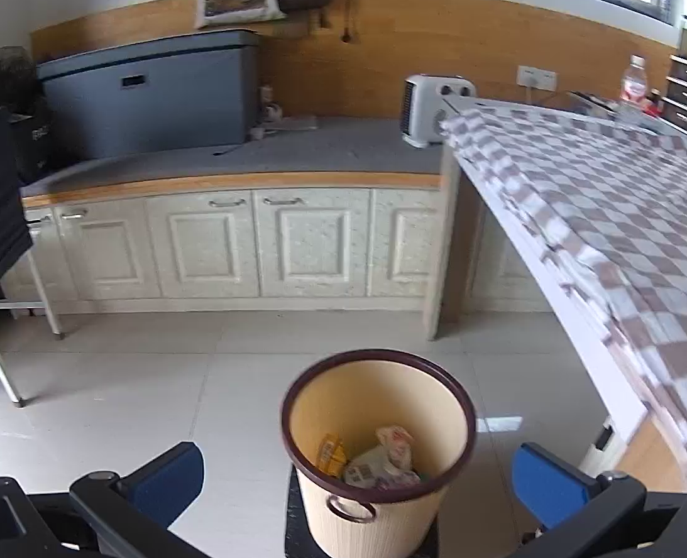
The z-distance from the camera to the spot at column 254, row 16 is 5 ft.
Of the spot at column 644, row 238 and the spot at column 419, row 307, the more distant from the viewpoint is the spot at column 419, row 307.
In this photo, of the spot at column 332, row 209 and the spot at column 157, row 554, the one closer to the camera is the spot at column 157, row 554.
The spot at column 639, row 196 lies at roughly 2 ft from the camera.
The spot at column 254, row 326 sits 5 ft from the camera.
